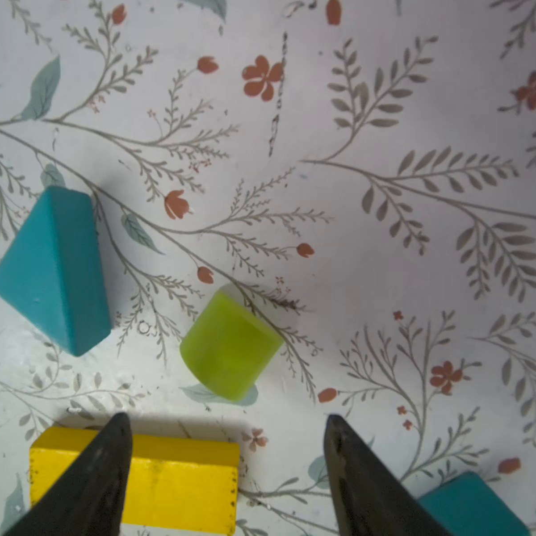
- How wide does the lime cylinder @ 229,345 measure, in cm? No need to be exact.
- 3 cm.
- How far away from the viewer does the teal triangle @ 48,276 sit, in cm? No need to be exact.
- 11 cm.
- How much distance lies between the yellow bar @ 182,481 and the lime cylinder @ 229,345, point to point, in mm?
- 59 mm.
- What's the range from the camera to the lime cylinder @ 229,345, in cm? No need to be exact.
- 12 cm.
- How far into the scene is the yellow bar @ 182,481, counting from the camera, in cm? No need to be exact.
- 12 cm.
